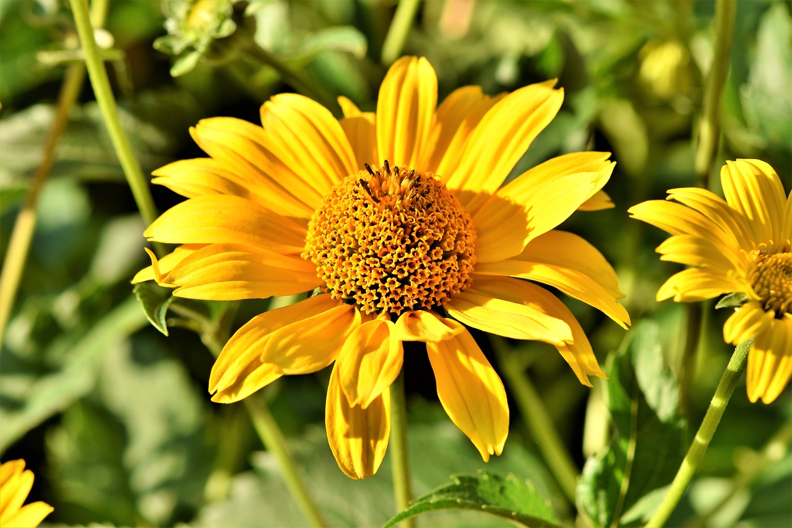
narrower than 50 mm, the flower disc floret @ (x=391, y=242)? Answer yes or no. -> yes
How wide is the elongated petal @ (x=238, y=274) where the fingers would close on it? -> 8 mm
I'd like the distance from the camera to the flower disc floret @ (x=391, y=242). -> 186 mm
